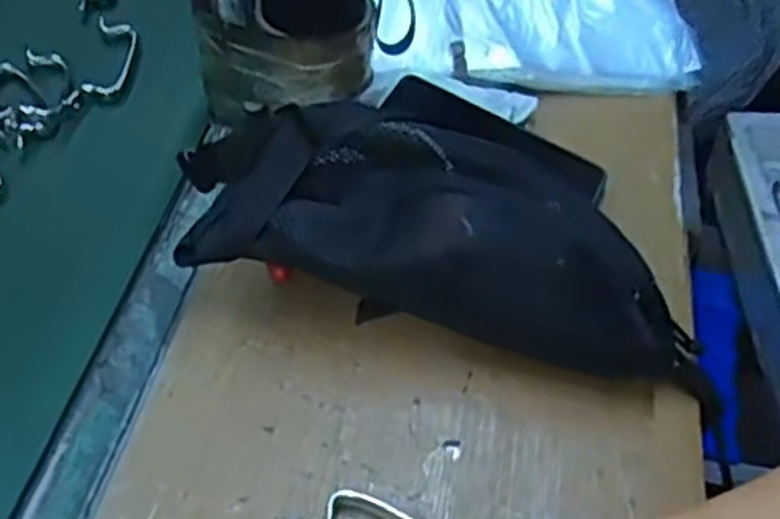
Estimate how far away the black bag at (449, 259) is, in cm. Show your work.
Edges: (173, 251), (715, 400)
Actual span: about 34.6 cm
Span in pixels = sqrt((715 - 173)^2 + (400 - 251)^2) = 562 px
Focal length: about 890 px
Distance = focal length * actual span / span in pixels = 890 * 34.6 / 562 = 54.8 cm
